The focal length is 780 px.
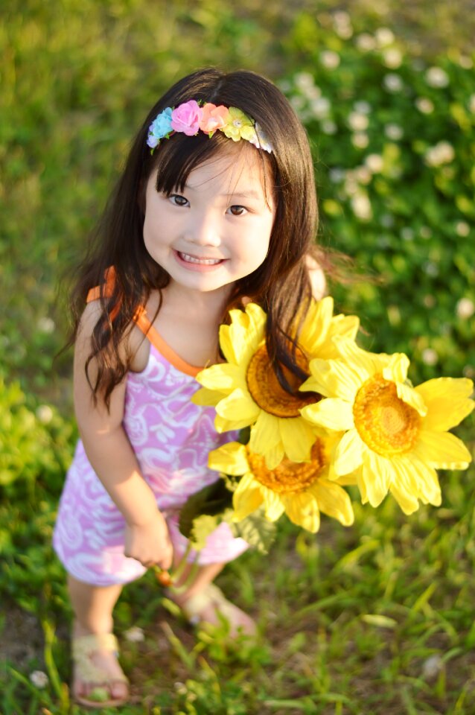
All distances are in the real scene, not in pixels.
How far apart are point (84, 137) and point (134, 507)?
6.69 ft

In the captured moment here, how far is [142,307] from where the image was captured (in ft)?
4.43

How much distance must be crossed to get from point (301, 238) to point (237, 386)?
0.28 metres

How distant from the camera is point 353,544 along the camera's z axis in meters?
2.23

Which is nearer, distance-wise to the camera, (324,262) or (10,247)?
(324,262)

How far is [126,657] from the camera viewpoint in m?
1.92

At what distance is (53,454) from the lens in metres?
2.20

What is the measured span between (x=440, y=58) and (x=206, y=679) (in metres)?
2.50

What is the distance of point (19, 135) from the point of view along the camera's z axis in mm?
3027

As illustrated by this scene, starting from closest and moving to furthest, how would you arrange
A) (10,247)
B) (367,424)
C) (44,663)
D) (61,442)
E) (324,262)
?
(367,424), (324,262), (44,663), (61,442), (10,247)

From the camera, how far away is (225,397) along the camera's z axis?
1.25 metres

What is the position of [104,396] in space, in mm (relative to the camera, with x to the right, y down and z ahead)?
(-233, 69, 1359)

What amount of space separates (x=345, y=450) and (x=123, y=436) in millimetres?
462

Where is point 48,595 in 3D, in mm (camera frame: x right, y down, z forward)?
(-479, 601, 1959)

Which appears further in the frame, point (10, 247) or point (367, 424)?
point (10, 247)

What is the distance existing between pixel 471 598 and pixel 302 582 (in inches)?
18.4

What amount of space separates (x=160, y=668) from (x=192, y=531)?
62cm

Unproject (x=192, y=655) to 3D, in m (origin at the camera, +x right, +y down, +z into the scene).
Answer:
(-0.11, 0.73, 1.91)

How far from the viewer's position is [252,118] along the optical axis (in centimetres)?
117

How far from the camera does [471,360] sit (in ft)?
8.55

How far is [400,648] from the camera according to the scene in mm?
2031

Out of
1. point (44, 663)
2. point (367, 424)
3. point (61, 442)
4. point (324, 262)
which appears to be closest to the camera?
point (367, 424)

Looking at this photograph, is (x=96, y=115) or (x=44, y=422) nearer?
(x=44, y=422)
